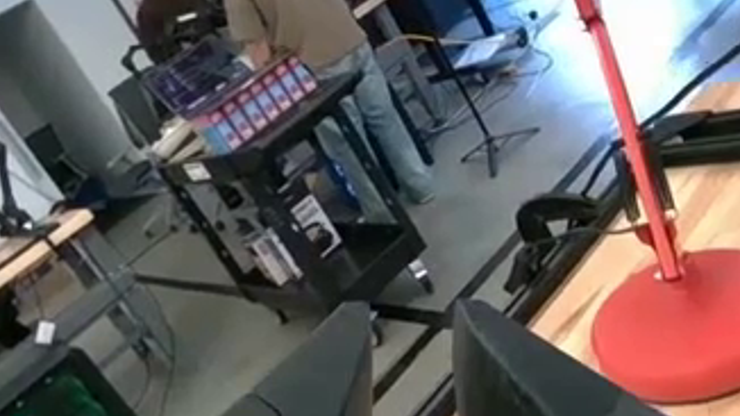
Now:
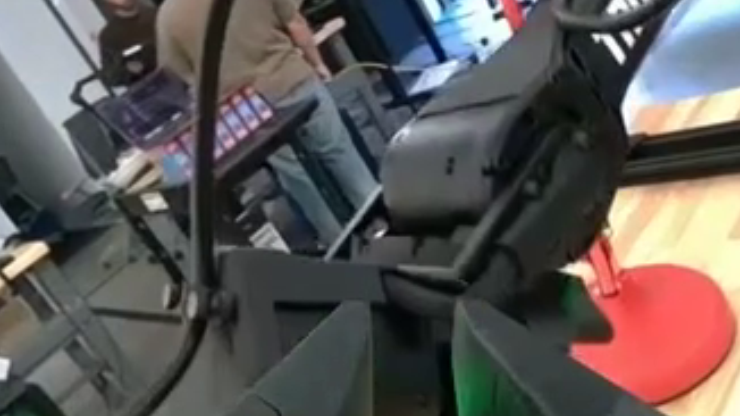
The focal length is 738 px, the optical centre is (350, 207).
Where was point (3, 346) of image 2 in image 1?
[49, 310]
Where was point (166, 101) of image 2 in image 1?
[210, 71]
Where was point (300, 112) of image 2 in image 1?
[344, 85]
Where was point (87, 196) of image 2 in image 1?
[131, 165]
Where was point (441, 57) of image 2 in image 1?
[488, 31]
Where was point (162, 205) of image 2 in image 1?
[204, 175]
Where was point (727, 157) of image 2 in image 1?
out of view
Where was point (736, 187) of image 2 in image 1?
out of view
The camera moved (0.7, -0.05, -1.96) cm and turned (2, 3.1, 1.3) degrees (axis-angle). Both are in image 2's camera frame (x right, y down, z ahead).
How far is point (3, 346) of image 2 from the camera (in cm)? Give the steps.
In image 1: (49, 310)
Lens distortion: small
With the camera's turn undone = (49, 310) rotated by (-2, -3.1, -1.3) degrees = (2, 347)
Shift in x = 2 − 3 = -1 px, too small to triangulate
Estimated depth ≈ 297.5 cm
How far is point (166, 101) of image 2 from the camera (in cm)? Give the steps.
In image 1: (210, 71)
Lens distortion: small
With the camera's turn undone = (210, 71) rotated by (-2, -3.1, -1.3) degrees = (166, 100)
Shift in y = 100 − 101 = -1 px, too small to triangulate
Estimated depth ≈ 267.1 cm
